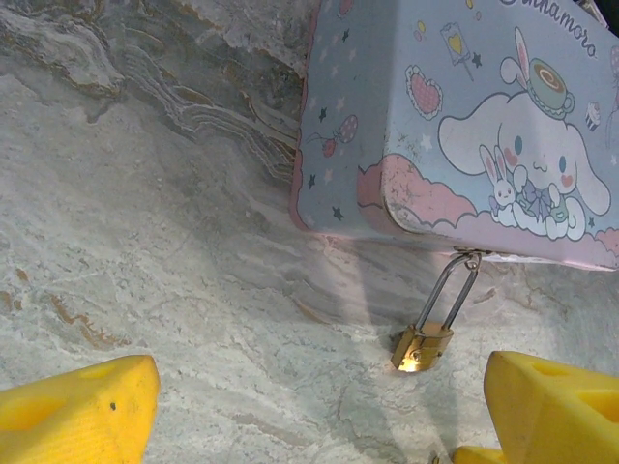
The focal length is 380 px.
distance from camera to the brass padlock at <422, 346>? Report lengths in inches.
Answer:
Roughly 8.0in.
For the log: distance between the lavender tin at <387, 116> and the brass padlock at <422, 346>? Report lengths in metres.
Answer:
Approximately 0.132m.
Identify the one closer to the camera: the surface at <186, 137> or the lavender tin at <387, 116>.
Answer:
The lavender tin at <387, 116>, it seems.
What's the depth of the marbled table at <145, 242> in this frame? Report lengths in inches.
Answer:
The depth is 6.1in.
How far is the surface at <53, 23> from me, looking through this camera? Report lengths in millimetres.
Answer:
142mm from the camera.
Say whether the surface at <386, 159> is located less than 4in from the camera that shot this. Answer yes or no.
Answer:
No.
